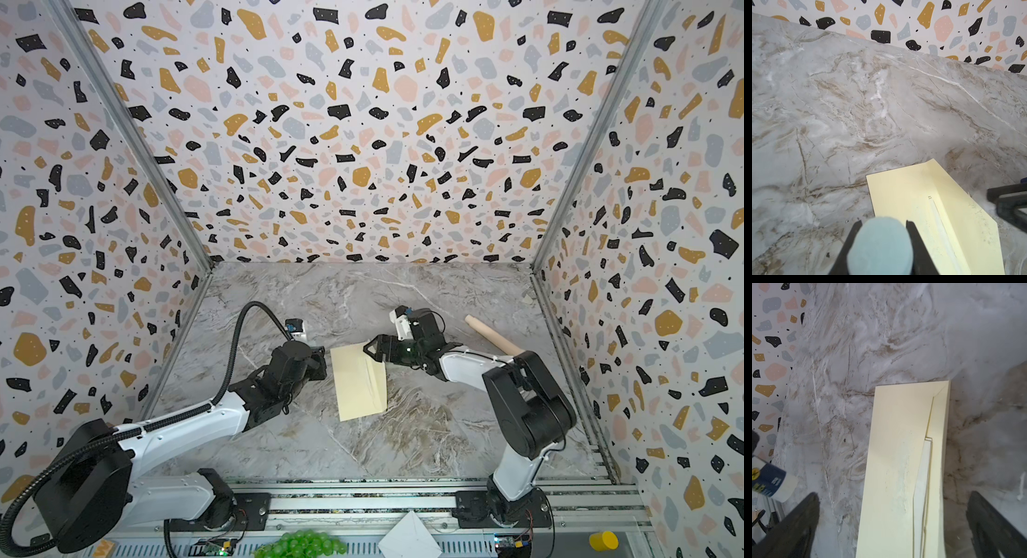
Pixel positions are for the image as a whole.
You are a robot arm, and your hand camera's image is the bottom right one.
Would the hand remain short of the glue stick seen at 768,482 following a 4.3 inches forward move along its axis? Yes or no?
no
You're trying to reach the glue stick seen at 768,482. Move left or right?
left
